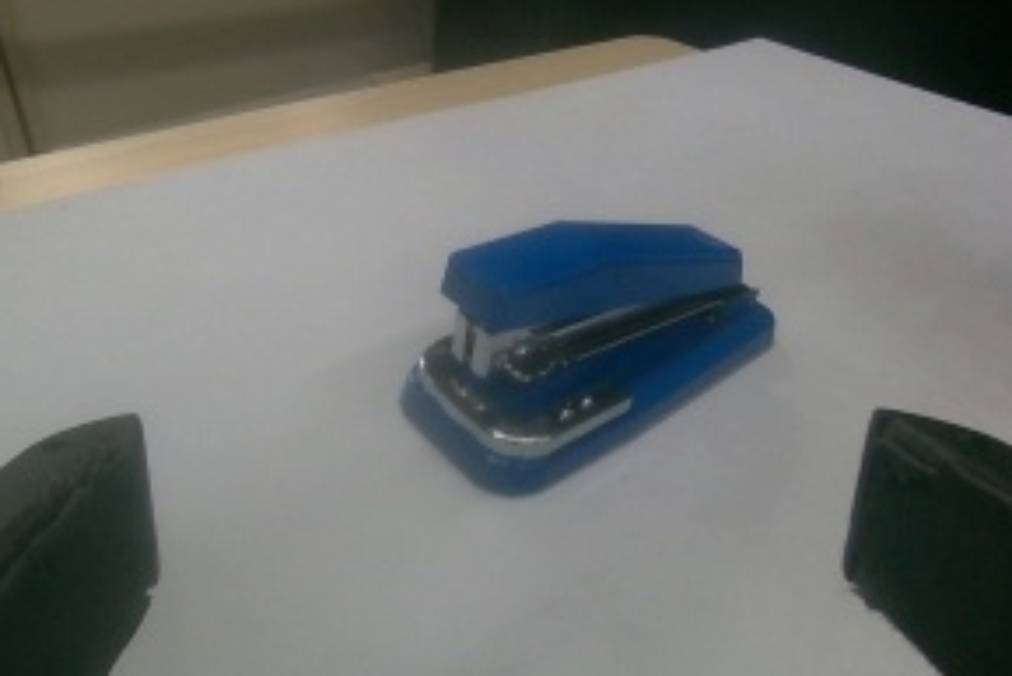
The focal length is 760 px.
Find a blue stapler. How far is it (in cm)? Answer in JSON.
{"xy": [611, 316], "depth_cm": 23.0}
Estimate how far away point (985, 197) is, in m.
0.37
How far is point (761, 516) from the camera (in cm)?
21.1
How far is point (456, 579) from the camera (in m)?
0.19
